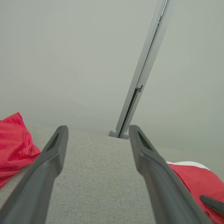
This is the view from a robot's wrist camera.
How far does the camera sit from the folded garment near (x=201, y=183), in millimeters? The folded garment near (x=201, y=183) sits about 294 millimeters away.
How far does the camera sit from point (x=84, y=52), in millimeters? Point (x=84, y=52) sits about 648 millimeters away.
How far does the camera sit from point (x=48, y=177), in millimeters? Point (x=48, y=177) sits about 67 millimeters away.
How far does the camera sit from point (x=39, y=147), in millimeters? Point (x=39, y=147) sits about 313 millimeters away.
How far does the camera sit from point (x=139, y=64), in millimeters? Point (x=139, y=64) sits about 700 millimeters away.
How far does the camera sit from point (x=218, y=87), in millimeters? Point (x=218, y=87) sits about 784 millimeters away.
